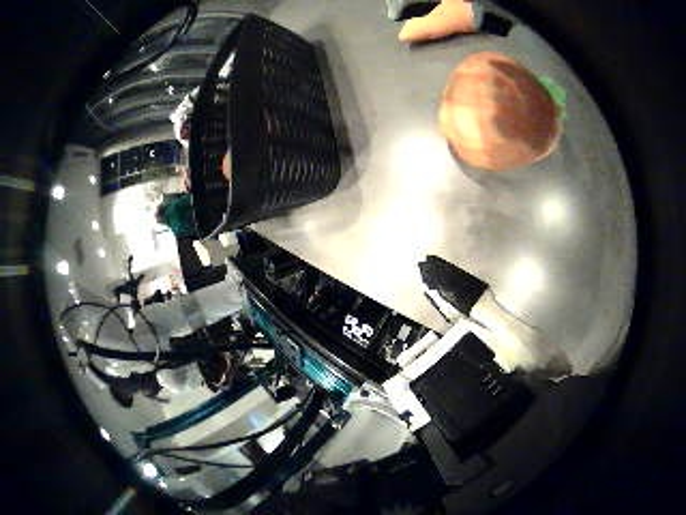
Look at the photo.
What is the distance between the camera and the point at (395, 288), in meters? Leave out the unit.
0.195
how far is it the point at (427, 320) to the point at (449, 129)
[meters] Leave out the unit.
0.198
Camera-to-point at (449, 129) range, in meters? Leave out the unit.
0.077
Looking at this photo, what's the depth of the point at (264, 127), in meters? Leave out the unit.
0.102
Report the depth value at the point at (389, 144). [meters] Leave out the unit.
0.151
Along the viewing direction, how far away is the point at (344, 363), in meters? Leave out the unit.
0.211
